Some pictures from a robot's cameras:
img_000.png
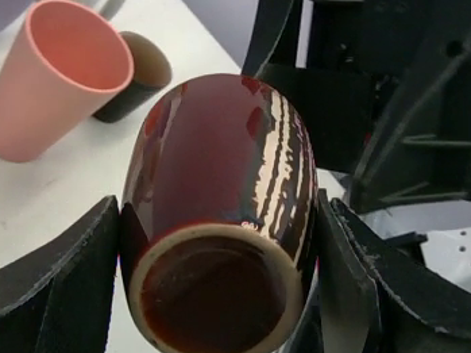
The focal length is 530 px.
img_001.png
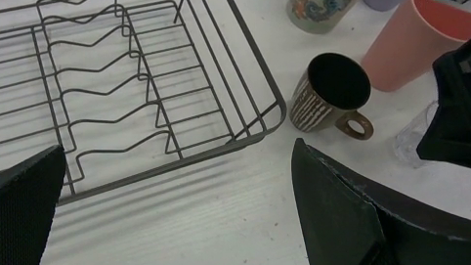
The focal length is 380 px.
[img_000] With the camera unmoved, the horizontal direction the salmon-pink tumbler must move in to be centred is right.
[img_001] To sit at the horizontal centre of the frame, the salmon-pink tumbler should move left.
